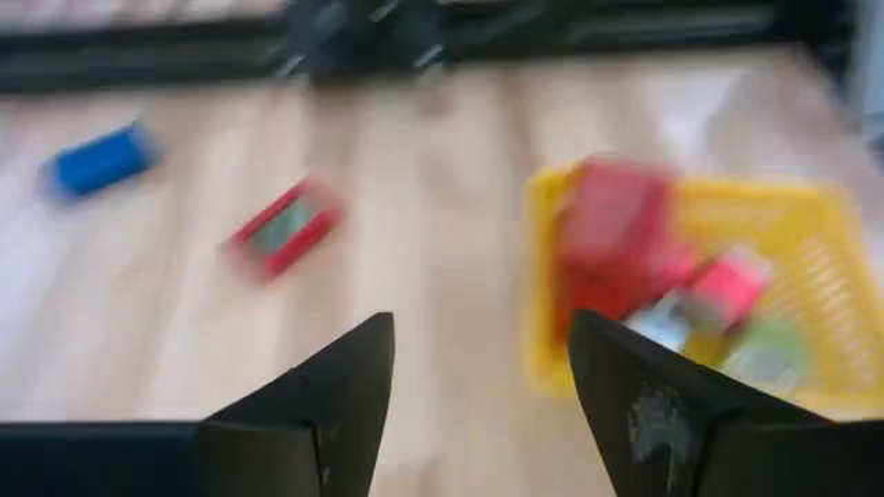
In a pixel editor, which arrow, right or left, would you hold to drag a marker placed on the red clock over to the blue block @ (118, 156)?
left
Which sideways error, left or right from the camera's view, does the gripper have when the blue block @ (118, 156) is the reference?
right
If the red clock were pushed sideways toward the image's middle, would it go left or right?
right
